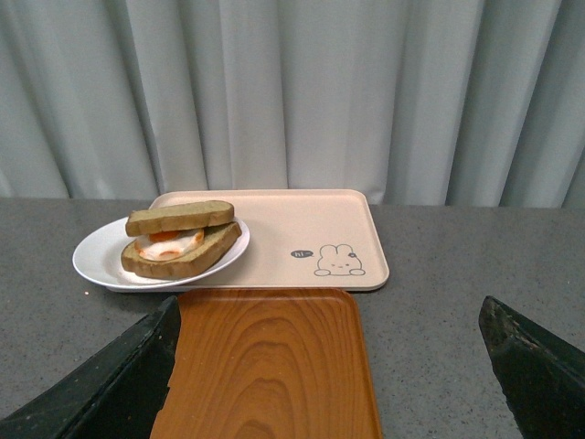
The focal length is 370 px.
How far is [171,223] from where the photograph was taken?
463 millimetres

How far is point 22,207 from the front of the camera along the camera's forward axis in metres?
0.670

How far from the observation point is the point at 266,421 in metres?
0.316

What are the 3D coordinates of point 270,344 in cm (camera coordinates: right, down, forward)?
(-2.4, 12.8, 38.7)

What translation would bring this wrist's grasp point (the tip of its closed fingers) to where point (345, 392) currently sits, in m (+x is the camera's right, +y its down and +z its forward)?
(0.040, 0.135, 0.236)

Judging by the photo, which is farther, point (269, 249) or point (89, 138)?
point (89, 138)

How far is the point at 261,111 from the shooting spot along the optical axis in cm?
58.4

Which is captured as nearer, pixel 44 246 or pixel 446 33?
pixel 446 33

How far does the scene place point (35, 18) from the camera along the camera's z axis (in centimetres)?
53.1

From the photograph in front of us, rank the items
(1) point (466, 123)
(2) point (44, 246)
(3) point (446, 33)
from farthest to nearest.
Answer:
(1) point (466, 123), (2) point (44, 246), (3) point (446, 33)

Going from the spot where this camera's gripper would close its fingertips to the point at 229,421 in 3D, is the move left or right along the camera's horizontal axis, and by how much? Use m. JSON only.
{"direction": "left", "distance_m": 0.063}

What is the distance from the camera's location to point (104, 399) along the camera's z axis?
0.217 ft

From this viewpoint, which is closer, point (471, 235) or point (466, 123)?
point (471, 235)

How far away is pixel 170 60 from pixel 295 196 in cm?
29.9

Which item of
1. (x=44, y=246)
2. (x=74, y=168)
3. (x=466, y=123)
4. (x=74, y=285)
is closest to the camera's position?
(x=74, y=285)

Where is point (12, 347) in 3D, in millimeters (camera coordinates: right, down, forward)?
(-305, 135, 392)

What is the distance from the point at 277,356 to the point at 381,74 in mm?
432

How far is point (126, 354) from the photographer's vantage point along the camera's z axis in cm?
7.5

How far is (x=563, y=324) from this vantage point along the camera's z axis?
408 mm

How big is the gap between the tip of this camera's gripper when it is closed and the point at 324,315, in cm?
33.2

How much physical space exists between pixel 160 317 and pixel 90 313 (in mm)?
417

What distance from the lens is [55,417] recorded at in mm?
60

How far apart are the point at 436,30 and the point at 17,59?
25.56 inches

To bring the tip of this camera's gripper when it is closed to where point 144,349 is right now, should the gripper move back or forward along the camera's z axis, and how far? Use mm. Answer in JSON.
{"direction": "back", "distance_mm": 22}

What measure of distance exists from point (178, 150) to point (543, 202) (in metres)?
0.648

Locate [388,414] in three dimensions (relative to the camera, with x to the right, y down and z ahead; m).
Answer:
(0.085, 0.170, 0.321)

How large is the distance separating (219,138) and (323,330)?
38.0cm
